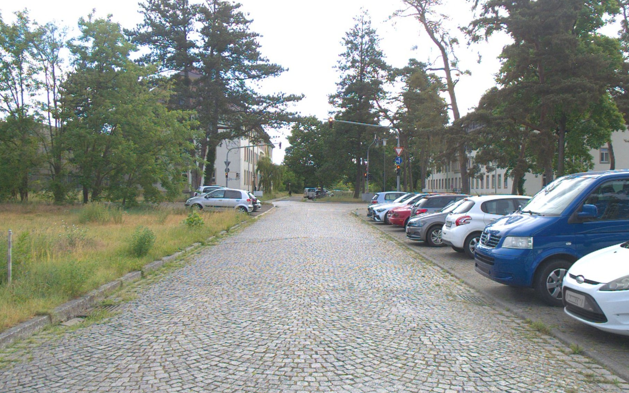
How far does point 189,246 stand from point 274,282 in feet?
20.3

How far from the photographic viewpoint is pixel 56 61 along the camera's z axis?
3057 centimetres

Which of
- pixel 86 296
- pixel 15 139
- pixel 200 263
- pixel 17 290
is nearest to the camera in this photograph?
pixel 17 290

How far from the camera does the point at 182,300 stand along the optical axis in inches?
315

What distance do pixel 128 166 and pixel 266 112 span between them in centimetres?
2470

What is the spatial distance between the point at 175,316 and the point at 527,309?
4739mm

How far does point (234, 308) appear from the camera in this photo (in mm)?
7223

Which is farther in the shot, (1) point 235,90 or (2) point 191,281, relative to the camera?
(1) point 235,90

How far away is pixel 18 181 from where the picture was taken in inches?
1059

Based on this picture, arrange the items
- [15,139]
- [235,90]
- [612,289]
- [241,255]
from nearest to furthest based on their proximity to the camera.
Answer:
[612,289] < [241,255] < [15,139] < [235,90]

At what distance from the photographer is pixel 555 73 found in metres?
31.9

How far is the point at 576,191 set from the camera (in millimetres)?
8419

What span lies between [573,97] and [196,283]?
25.8 meters

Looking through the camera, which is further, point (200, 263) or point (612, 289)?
point (200, 263)

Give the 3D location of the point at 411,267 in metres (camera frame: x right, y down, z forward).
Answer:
(1.99, 1.39, 11.49)

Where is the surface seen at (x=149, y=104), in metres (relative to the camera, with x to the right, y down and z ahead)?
(-8.95, -4.73, 30.43)

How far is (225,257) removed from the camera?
12.6 m

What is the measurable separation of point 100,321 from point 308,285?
330 centimetres

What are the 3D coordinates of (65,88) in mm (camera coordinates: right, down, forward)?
(-12790, -5315, 28886)

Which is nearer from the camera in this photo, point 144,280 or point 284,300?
point 284,300

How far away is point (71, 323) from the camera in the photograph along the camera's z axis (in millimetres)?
7129

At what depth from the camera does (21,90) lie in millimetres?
30374

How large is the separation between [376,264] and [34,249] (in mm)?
6685
